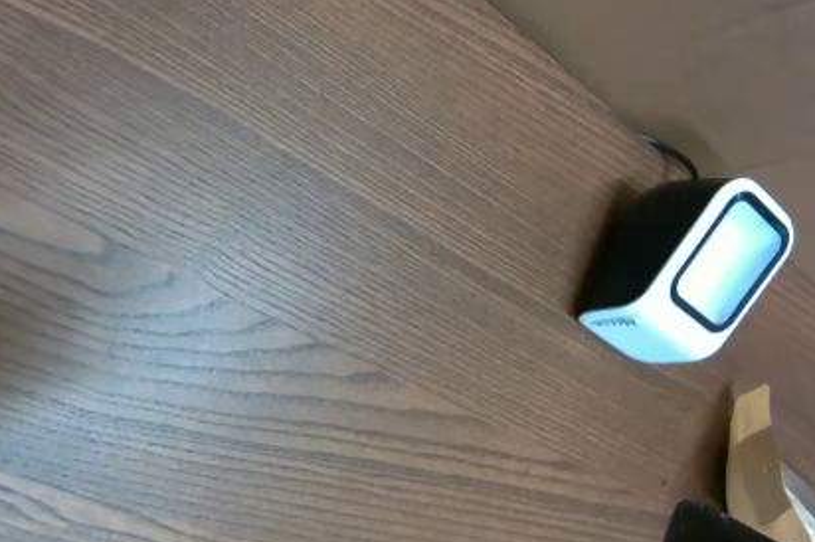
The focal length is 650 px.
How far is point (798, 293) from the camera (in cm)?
60.4
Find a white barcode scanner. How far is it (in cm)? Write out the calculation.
Location: (699, 238)
Edges: (619, 349), (745, 178)
Size in pixels = √((745 − 619)² + (349 − 178)²) = 212 px
Real size ≈ 13.9 cm
Distance from the camera = focal length × real size / size in pixels = 650 × 13.9 / 212 = 42.6 cm
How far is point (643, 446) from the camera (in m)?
0.511
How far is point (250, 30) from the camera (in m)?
0.354
